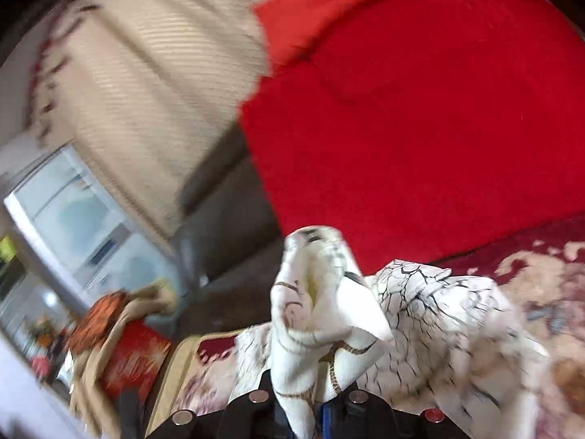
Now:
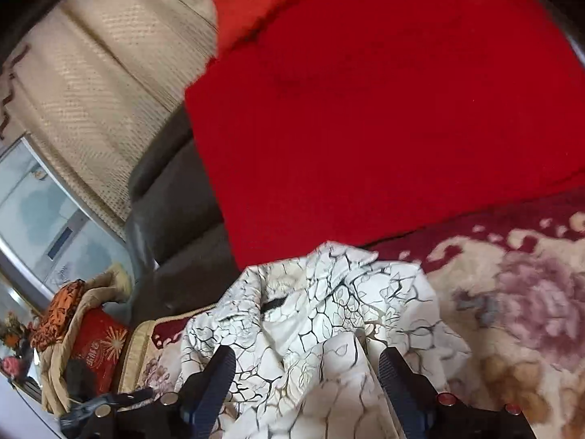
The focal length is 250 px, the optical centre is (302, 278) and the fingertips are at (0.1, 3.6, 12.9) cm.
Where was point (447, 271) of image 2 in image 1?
[516, 284]
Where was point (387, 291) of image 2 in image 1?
[467, 303]
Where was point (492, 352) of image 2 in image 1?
[563, 356]
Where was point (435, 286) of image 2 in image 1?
[509, 298]
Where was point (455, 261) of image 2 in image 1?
[522, 274]
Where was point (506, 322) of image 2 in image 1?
[573, 327]
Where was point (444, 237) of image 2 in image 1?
[508, 252]
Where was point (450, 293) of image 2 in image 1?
[520, 305]
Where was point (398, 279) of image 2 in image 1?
[475, 291]
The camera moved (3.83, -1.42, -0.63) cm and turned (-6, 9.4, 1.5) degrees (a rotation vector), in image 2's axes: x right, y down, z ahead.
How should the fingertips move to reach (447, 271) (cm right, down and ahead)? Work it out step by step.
In image 1: (516, 284)
Lens distortion: too large to triangulate
Estimated depth ≈ 23.9 cm
Right of the camera ≈ 15.8 cm
Down from the camera ≈ -0.7 cm
From the fingertips = (right, down, depth) - fingertips = (15.8, -0.7, 23.9) - (0.1, 3.6, 12.9) = (15.7, -4.3, 11.0) cm
Is that point where the fingertips would close? no
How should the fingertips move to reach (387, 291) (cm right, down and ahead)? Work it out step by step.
In image 1: (467, 303)
Lens distortion: too large to triangulate
Estimated depth ≈ 20.6 cm
Right of the camera ≈ 7.3 cm
Down from the camera ≈ 1.2 cm
From the fingertips = (right, down, depth) - fingertips = (7.3, 1.2, 20.6) - (0.1, 3.6, 12.9) = (7.2, -2.4, 7.7) cm
Is that point where the fingertips would close? no
